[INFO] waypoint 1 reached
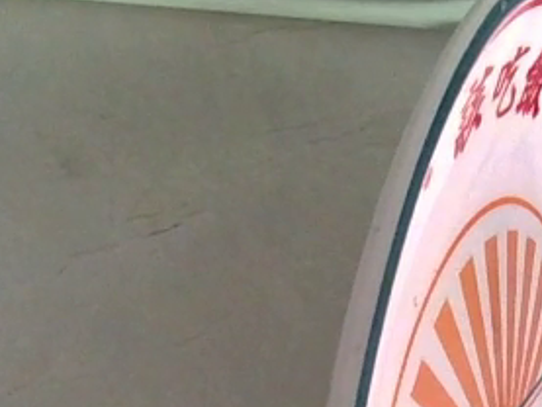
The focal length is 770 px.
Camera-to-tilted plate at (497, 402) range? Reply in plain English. 14.1cm, roughly.
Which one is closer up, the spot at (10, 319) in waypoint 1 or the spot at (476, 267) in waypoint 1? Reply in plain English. The spot at (476, 267) in waypoint 1 is closest.
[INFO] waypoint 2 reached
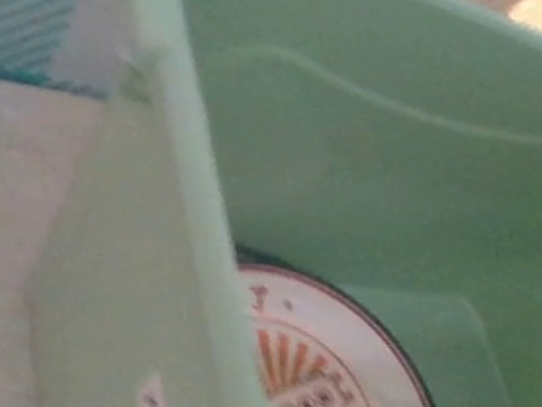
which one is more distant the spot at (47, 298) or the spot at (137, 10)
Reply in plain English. That's the spot at (47, 298).
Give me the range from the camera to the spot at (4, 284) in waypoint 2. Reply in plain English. Roughly 35.9cm.
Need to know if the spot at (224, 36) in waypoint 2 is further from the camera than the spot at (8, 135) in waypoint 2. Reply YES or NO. NO
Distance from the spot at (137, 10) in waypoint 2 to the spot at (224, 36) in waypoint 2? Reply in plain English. About 8.1cm.
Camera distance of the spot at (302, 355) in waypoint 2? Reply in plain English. About 39.4cm.
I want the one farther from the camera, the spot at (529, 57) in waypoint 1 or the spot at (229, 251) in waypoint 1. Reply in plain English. The spot at (229, 251) in waypoint 1 is further away.
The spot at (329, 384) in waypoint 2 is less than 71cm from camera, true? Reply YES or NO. YES
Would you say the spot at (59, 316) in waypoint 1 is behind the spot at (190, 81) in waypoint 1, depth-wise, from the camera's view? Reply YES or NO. NO
